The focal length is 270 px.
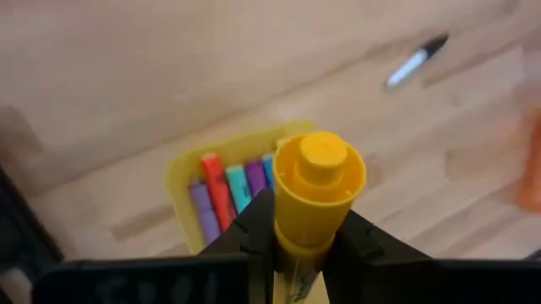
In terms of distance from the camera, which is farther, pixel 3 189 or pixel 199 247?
pixel 199 247

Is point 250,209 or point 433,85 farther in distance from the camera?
point 433,85

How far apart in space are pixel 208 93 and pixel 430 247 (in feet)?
1.149

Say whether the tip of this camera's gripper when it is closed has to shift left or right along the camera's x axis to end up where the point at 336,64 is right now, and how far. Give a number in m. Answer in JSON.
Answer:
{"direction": "right", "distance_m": 0.057}

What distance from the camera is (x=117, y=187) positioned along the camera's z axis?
0.819ft

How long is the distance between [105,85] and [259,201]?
21.0 centimetres

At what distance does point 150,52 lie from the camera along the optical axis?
9.31 inches

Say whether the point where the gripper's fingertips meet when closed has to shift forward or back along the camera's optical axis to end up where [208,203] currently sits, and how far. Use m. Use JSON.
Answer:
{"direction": "forward", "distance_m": 0.147}

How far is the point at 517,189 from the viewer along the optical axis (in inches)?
15.51

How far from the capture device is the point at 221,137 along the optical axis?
0.266m

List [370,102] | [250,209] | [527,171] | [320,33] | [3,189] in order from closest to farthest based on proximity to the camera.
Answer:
[250,209] < [3,189] < [320,33] < [370,102] < [527,171]

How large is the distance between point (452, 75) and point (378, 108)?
110 mm

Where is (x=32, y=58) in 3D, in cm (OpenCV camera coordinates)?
(-19.0, -7.6, 21.5)

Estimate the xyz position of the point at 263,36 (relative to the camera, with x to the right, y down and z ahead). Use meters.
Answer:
(-0.009, -0.112, 0.260)

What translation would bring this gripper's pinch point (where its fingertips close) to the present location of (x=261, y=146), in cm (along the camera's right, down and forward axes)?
(-2.2, -2.7, 16.9)

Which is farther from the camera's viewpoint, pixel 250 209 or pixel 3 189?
pixel 3 189

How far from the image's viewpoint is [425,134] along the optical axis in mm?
334

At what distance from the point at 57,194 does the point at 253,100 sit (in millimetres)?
193

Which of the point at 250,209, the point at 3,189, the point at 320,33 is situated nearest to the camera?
the point at 250,209

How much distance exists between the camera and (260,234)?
0.226 feet

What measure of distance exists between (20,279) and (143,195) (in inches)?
4.61

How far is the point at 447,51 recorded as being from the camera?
12.62 inches

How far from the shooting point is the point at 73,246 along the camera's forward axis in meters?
0.248

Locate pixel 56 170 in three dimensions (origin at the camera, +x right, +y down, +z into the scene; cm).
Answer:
(-18.7, 1.4, 23.3)

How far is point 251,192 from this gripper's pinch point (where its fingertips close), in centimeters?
16.2

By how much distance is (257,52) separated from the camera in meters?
0.262

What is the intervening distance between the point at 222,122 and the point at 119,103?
0.091 metres
